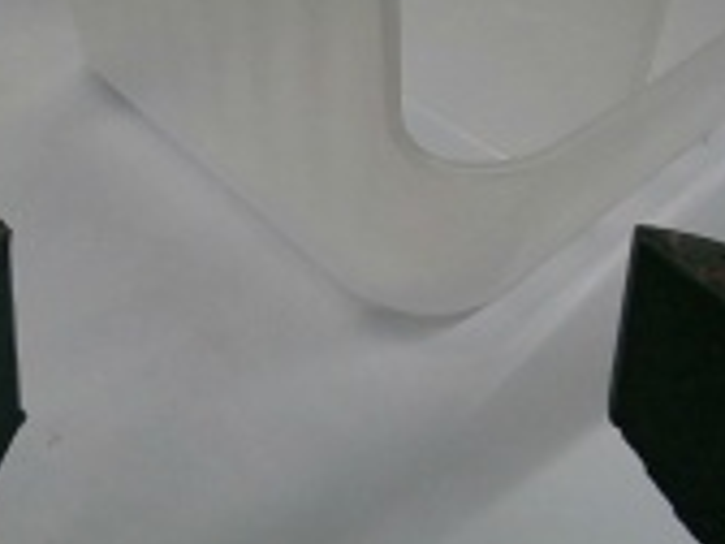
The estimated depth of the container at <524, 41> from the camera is 0.206 meters.
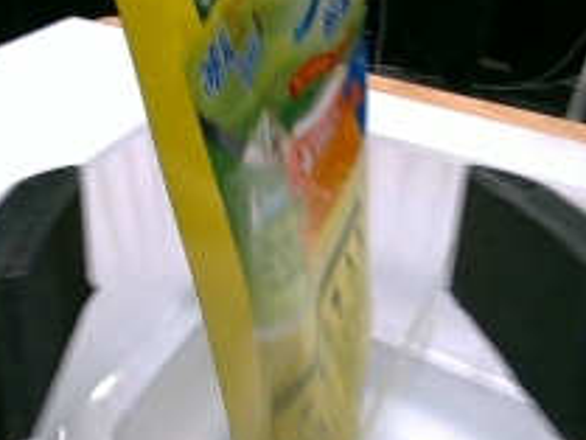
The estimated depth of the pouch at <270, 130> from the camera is 0.123 meters.
